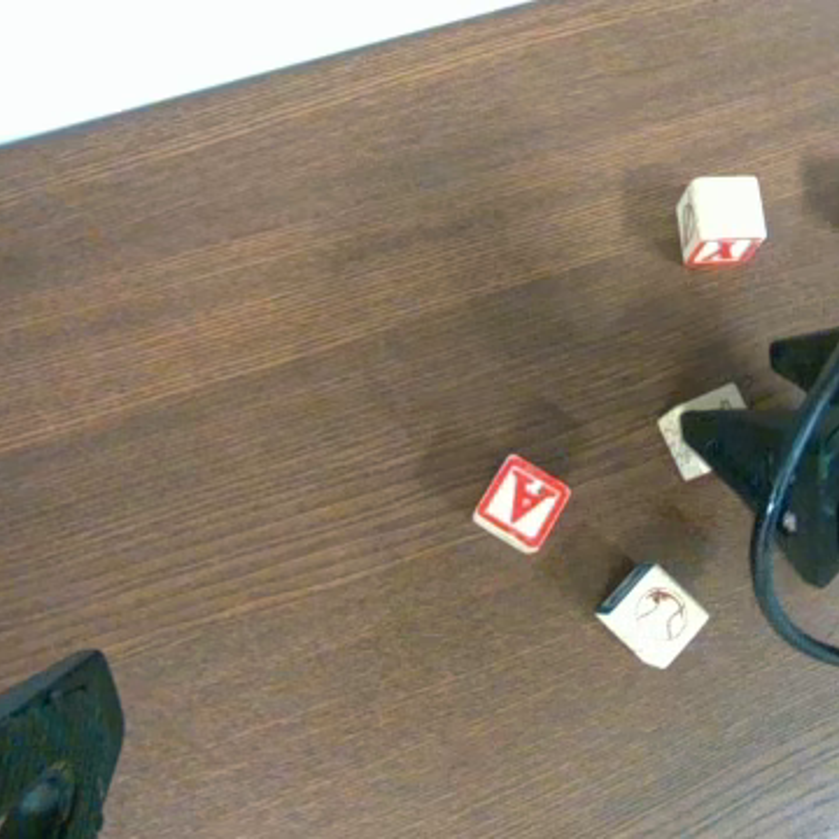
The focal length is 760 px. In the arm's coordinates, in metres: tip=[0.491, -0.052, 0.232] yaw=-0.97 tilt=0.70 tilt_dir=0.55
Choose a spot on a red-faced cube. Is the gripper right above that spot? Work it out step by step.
Red-faced cube: pixel (523, 504)
Going straight down, the gripper lands at: (470, 634)
Gap right in the image ≈ 0.020 m
Gap up in the image ≈ 0.053 m
Image right, in the arm's axes = (cos(yaw), sin(yaw)) = (cos(-0.97), sin(-0.97)) = (0.565, -0.825)
Image up, in the arm's axes = (-sin(yaw), cos(yaw)) = (0.825, 0.565)
Move = gap right * image right + gap up * image up = 0.020 * (0.565, -0.825) + 0.053 * (0.825, 0.565) = (0.055, 0.013) m
New position = tip + move = (0.491, -0.052) + (0.055, 0.013) = (0.546, -0.039) m
Length of the move = sqrt(0.055^2 + 0.013^2) = 0.057 m
Lined up (within 0.02 m)? 0.057 >= 0.02, so no
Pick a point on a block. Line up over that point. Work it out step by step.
Block: pixel (651, 614)
Going straight down, the gripper lands at: (470, 634)
Gap right in the image ≈ 0.072 m
Gap up in the image ≈ 0.009 m
Image right, in the arm's axes = (cos(yaw), sin(yaw)) = (cos(-0.97), sin(-0.97)) = (0.565, -0.825)
Image up, in the arm's axes = (-sin(yaw), cos(yaw)) = (0.825, 0.565)
Move = gap right * image right + gap up * image up = 0.072 * (0.565, -0.825) + 0.009 * (0.825, 0.565) = (0.048, -0.054) m
New position = tip + move = (0.491, -0.052) + (0.048, -0.054) = (0.539, -0.106) m
Length of the move = sqrt(0.048^2 + (-0.054)^2) = 0.072 m
Lined up already (within 0.02 m)? 0.072 >= 0.02, so no
